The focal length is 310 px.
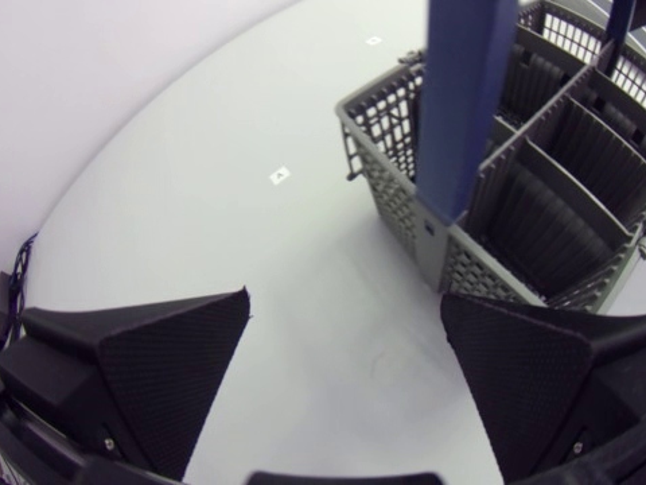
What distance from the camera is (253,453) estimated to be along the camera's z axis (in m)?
0.197

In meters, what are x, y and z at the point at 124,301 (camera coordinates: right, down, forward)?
(-0.230, 0.071, 0.295)

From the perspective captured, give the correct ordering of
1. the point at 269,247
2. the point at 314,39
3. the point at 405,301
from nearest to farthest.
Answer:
1. the point at 405,301
2. the point at 269,247
3. the point at 314,39

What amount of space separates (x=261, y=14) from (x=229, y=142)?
1.140ft

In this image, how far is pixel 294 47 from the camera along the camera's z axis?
1.250 feet

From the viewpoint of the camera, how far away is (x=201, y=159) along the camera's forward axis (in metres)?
0.338

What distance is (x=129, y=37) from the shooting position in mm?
358

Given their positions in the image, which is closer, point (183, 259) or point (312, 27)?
point (183, 259)

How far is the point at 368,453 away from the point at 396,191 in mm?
177

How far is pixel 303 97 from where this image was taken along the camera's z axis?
0.326 meters

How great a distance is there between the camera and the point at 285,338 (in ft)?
0.743

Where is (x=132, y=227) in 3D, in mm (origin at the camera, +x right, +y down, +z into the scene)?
(-244, -15, 336)

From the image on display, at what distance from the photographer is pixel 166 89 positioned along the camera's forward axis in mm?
461

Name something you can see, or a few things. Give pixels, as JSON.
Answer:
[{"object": "basket", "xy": [381, 135]}]

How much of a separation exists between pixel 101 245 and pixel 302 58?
383mm

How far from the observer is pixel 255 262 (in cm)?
26.0

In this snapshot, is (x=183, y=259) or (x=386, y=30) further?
(x=386, y=30)

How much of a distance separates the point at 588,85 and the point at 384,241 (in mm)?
200
